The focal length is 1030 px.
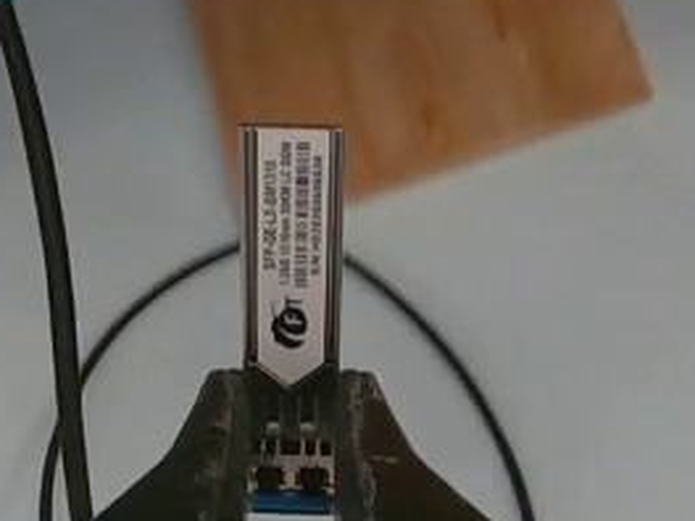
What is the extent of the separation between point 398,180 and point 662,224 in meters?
0.133

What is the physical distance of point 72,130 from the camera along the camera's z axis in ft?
1.954

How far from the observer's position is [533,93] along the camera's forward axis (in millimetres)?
531

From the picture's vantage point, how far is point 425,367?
1.721ft

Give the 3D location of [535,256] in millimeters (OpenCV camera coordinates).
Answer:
(95, -2, 524)

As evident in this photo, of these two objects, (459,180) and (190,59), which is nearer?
(459,180)

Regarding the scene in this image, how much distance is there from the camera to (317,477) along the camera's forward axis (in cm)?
14.3

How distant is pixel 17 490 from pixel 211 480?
1.646 feet

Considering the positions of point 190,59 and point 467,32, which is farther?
point 190,59

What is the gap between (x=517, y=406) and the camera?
51.3 cm

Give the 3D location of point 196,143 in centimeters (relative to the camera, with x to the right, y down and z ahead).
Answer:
(-8.5, -6.6, 57.6)

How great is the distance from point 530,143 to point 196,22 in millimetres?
201

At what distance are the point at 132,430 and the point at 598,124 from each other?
0.960 ft

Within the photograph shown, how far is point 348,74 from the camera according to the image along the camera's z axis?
1.816 ft

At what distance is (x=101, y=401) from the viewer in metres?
0.558

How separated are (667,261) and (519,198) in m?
0.079

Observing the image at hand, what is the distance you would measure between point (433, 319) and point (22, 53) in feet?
0.949

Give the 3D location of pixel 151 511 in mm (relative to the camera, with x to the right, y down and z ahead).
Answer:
(-17, 22, 90)

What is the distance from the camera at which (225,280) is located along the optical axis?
55.7cm

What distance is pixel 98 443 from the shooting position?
553 mm
